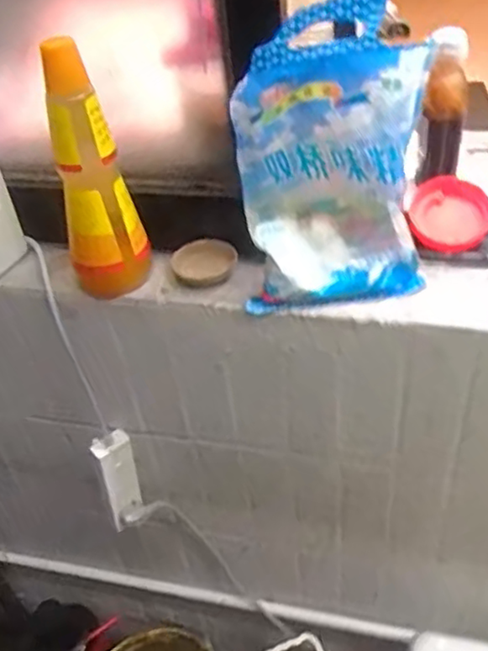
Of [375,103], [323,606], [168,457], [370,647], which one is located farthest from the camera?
[370,647]

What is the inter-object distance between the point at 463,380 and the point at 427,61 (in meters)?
0.338

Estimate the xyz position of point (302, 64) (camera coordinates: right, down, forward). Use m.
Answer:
(0.051, -0.228, 0.558)

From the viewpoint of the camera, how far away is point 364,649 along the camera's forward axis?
4.404ft

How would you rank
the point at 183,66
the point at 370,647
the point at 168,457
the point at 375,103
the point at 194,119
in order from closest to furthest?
the point at 375,103 → the point at 183,66 → the point at 194,119 → the point at 168,457 → the point at 370,647

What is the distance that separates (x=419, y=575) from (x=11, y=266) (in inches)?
29.89

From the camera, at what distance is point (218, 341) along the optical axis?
0.765m

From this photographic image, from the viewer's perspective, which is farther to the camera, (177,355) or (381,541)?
(381,541)

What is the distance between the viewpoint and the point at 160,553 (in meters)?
1.165

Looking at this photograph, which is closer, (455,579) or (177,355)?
(177,355)

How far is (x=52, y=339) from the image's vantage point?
0.847 meters

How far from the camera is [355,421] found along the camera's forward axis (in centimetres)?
81.8

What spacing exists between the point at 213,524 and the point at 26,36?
31.71 inches

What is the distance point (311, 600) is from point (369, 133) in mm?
873

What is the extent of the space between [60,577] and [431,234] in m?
1.056

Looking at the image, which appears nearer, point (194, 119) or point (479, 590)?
point (194, 119)

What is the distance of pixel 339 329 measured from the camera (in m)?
0.696

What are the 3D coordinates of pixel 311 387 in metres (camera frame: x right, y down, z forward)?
(0.080, 0.074, 0.781)

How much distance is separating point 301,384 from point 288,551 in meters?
0.415

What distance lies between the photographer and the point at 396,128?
588mm

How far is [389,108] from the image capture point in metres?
0.578

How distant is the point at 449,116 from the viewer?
2.368ft

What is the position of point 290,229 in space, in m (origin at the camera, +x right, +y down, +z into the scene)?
(0.048, -0.099, 0.667)
